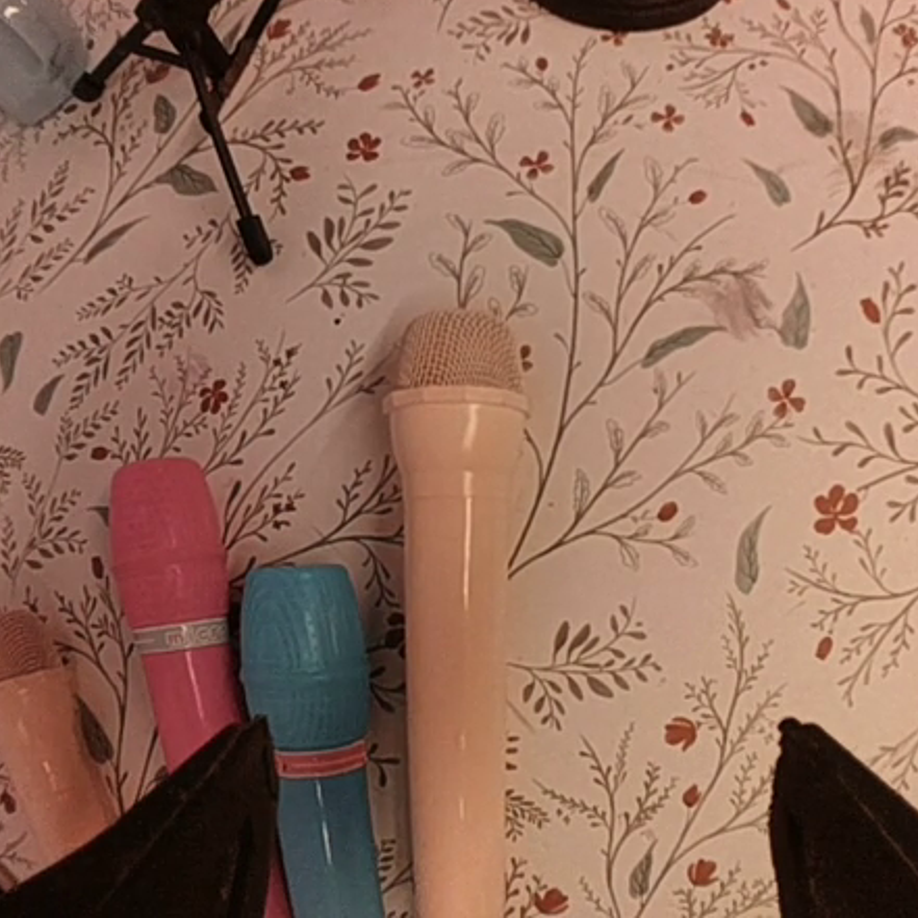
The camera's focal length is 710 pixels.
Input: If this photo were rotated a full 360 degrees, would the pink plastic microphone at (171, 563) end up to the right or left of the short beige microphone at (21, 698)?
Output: Right
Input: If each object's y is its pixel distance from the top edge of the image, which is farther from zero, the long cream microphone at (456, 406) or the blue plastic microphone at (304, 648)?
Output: The blue plastic microphone
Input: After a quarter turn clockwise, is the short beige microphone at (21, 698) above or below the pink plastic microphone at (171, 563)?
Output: Above
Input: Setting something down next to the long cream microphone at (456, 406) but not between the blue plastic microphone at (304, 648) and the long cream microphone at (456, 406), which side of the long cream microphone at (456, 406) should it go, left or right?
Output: Right
